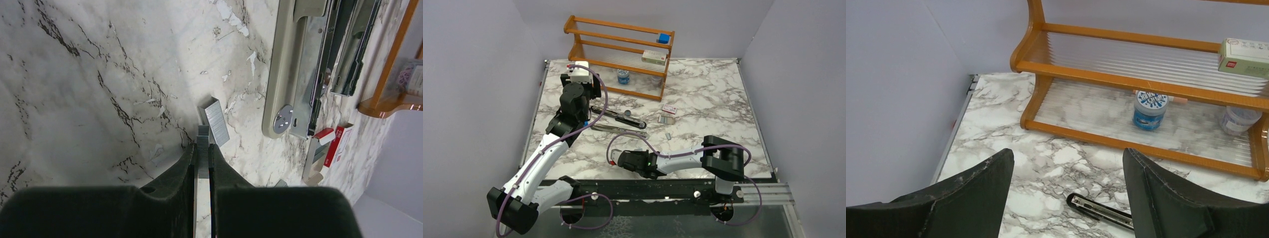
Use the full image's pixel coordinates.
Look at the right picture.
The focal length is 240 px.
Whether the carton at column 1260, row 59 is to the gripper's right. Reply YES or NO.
YES
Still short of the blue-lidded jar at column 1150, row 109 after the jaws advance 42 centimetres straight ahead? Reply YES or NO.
NO
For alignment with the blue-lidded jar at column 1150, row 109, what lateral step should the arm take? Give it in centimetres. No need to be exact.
Roughly 14 centimetres to the right for the blue-lidded jar at column 1150, row 109.
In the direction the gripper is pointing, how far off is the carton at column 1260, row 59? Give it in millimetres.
About 228 millimetres.
